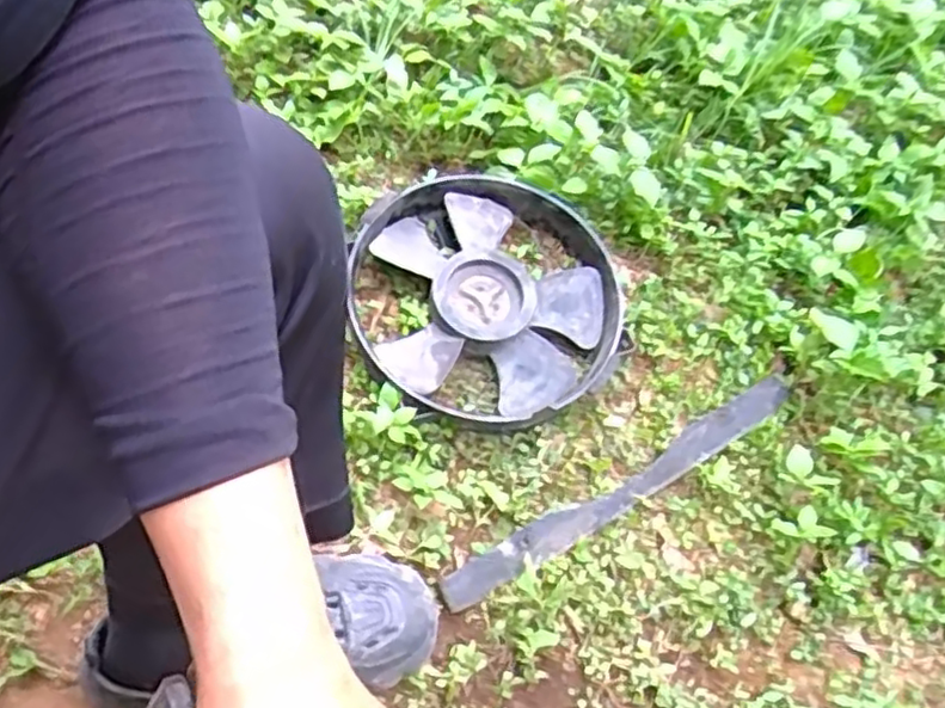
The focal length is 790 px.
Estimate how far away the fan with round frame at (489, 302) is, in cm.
87.5
